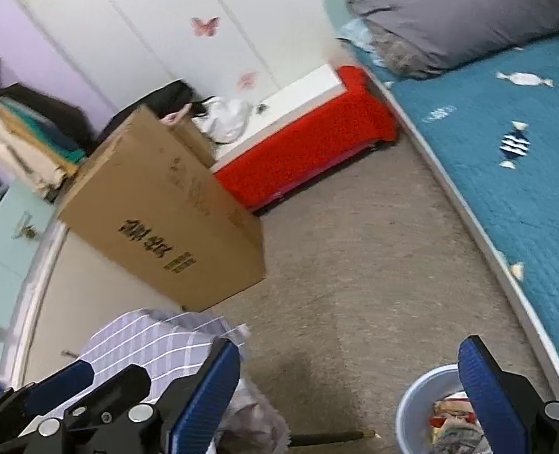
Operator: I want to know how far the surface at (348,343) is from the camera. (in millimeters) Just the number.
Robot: 1085
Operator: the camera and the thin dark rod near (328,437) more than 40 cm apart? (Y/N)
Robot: Y
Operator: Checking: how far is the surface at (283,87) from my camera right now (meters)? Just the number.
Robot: 1.643
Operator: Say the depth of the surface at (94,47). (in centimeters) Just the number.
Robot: 136.5
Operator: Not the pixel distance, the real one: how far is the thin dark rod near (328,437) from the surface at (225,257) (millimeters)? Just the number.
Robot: 838
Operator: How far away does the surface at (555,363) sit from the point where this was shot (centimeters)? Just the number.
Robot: 39.1
